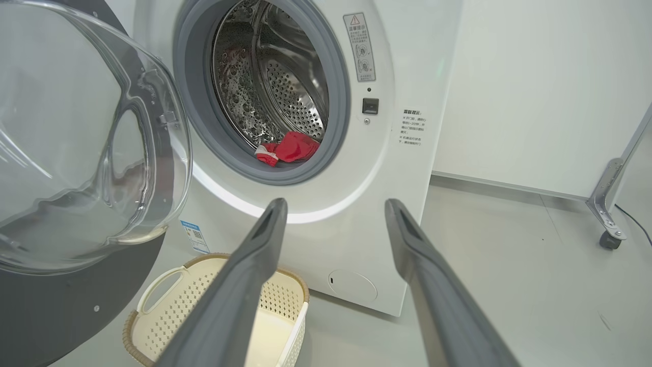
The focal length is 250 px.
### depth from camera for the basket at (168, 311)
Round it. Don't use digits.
Forty-six centimetres

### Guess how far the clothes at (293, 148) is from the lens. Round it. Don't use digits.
Forty-nine centimetres

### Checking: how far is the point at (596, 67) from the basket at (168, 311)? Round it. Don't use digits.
One hundred fifteen centimetres

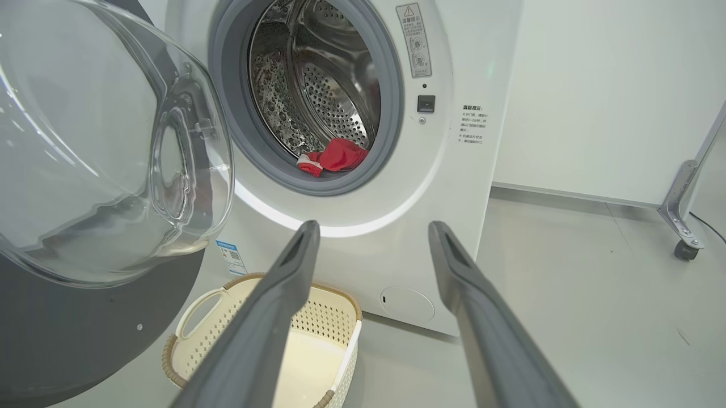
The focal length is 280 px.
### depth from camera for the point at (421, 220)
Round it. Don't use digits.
Forty-one centimetres

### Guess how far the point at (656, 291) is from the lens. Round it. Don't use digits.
Sixty-two centimetres

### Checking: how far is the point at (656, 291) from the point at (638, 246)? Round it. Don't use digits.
Seventeen centimetres

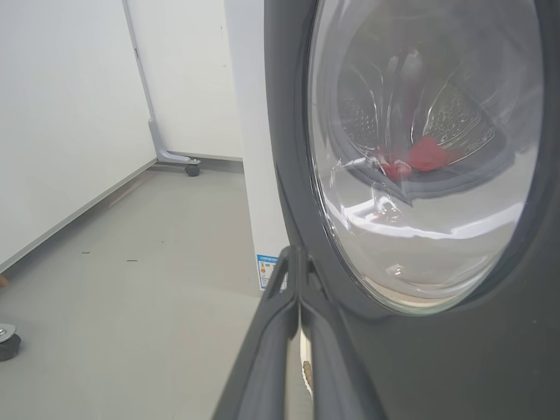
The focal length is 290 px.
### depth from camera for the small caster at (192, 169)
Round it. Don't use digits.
One hundred twenty centimetres

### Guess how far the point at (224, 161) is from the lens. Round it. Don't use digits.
One hundred twenty-seven centimetres

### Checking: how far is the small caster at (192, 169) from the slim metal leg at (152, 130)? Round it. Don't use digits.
Twenty-five centimetres

